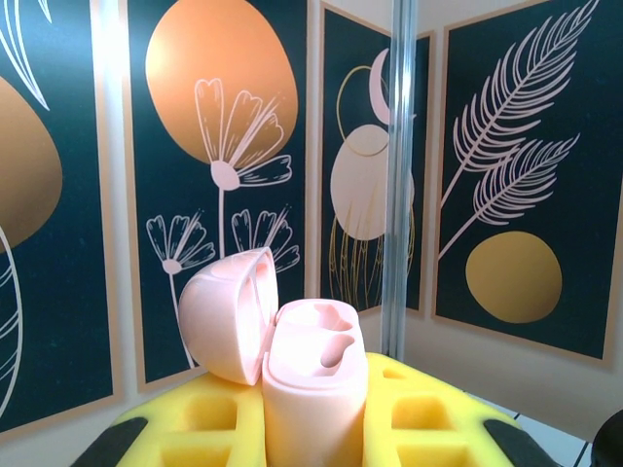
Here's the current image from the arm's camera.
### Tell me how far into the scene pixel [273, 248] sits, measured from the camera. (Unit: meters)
Estimated at 0.68 meters.

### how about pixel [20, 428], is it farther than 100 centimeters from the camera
no

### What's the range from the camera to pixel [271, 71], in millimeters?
Roughly 642 millimeters from the viewpoint.

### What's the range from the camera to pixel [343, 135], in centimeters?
I'd estimate 78 centimeters.

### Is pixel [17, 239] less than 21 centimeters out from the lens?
no

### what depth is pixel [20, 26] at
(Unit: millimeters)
About 414 millimeters from the camera.

